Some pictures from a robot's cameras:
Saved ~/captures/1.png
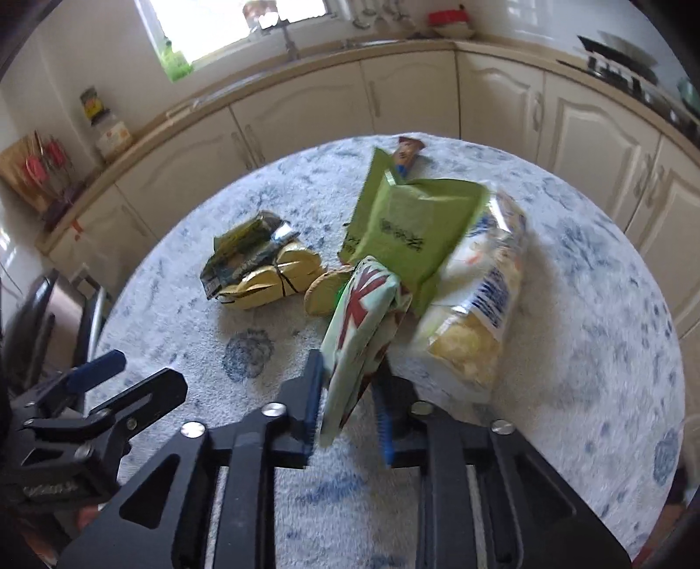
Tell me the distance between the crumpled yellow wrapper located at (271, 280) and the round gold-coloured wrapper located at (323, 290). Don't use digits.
four centimetres

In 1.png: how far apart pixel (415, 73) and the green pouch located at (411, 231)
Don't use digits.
ninety-six centimetres

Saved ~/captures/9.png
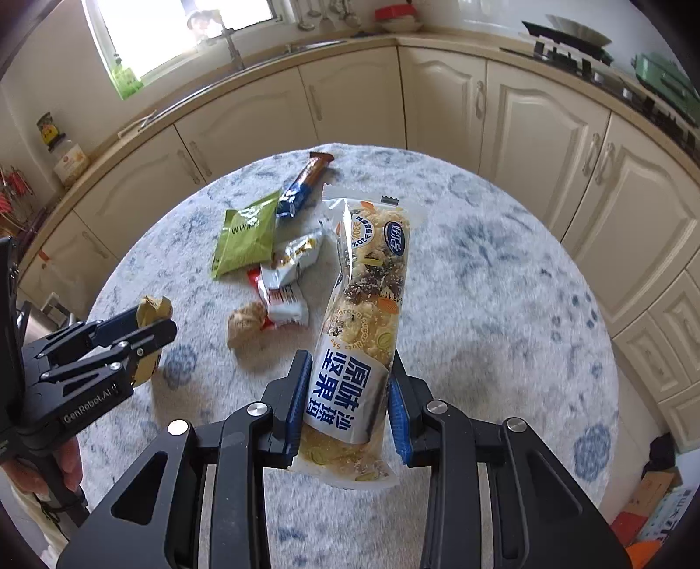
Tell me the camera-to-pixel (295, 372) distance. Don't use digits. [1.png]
fifteen centimetres

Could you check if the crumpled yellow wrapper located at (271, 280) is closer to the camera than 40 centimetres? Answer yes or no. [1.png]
yes

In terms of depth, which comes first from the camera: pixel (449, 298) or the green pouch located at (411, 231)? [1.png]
pixel (449, 298)

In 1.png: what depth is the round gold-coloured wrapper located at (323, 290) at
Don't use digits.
fifteen centimetres

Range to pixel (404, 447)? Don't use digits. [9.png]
seven centimetres

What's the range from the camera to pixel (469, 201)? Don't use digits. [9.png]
twenty-one centimetres

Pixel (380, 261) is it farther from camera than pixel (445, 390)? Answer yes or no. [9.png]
no

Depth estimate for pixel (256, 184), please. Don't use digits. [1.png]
twenty-nine centimetres

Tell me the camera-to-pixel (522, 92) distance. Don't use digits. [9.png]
forty-eight centimetres

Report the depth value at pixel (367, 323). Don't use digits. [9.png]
ten centimetres

